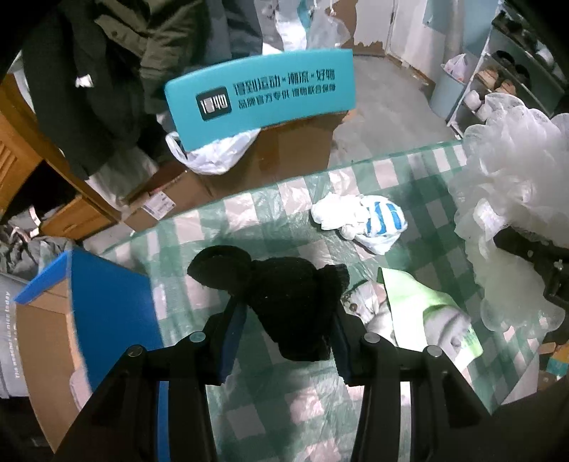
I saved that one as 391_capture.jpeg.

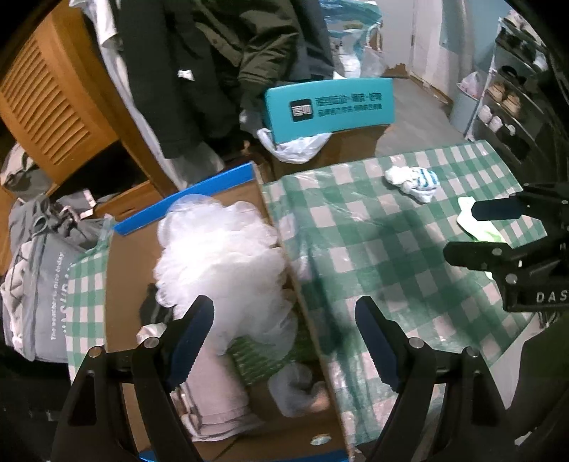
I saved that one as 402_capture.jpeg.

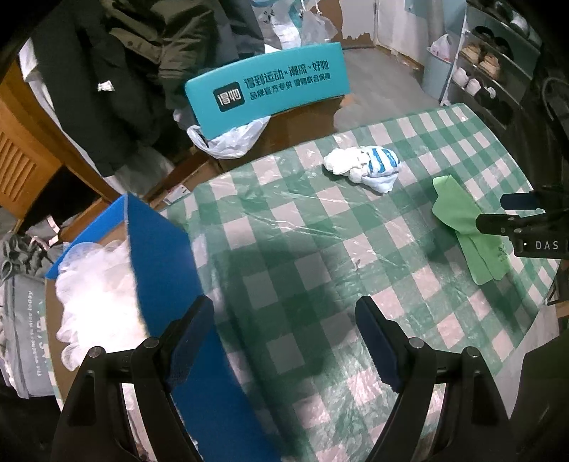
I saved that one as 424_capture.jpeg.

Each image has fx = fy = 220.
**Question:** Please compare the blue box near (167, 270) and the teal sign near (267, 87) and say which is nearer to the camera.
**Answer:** the blue box

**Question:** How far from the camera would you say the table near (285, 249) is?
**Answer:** roughly 23.8 cm

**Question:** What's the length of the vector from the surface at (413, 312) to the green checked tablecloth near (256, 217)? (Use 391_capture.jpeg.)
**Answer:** roughly 17.9 cm

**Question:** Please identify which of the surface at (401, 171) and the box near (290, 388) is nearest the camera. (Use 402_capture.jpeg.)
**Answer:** the box near (290, 388)

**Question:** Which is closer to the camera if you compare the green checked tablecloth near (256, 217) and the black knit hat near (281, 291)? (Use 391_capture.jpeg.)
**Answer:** the black knit hat

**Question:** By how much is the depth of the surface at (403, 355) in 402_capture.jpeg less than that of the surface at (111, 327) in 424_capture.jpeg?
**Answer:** 5.1 cm

